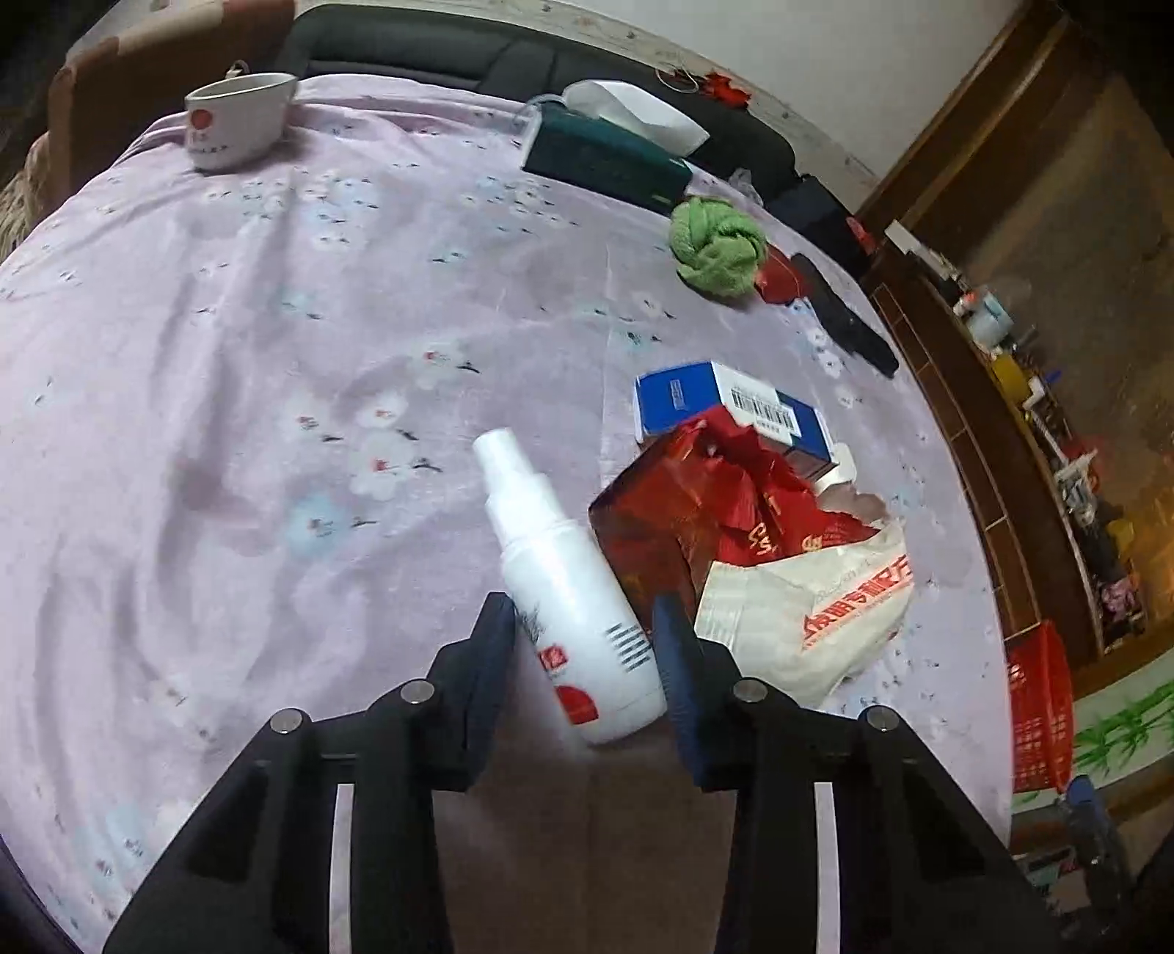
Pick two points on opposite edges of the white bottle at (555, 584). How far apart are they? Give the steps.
Real size ≈ 2.7 cm
Edge pixels: (515, 604), (605, 560)
Size in pixels = √((605 − 515)² + (604 − 560)²) = 100 px
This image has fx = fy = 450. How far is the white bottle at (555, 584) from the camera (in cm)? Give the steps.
Distance = focal length × real size / size in pixels = 450 × 2.7 / 100 = 12.2 cm
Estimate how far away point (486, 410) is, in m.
0.168
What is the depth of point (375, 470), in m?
0.138
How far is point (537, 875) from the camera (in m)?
0.093
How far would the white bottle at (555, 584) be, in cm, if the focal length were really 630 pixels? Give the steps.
Distance = focal length × real size / size in pixels = 630 × 2.7 / 100 = 17.0 cm
